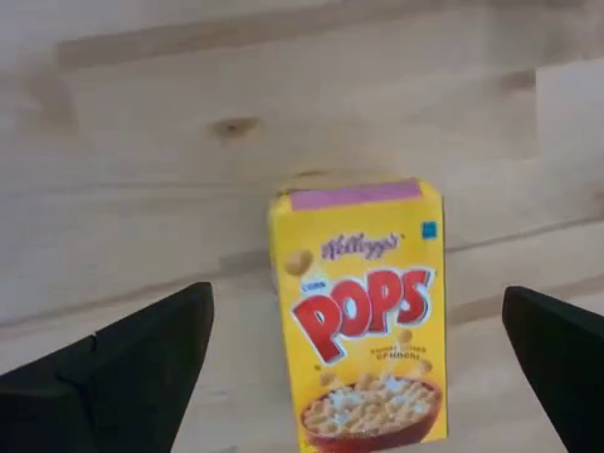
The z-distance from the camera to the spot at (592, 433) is 7 centimetres.
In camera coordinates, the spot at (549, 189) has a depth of 22 centimetres.
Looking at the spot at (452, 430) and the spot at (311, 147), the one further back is the spot at (452, 430).
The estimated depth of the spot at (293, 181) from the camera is 20 centimetres.
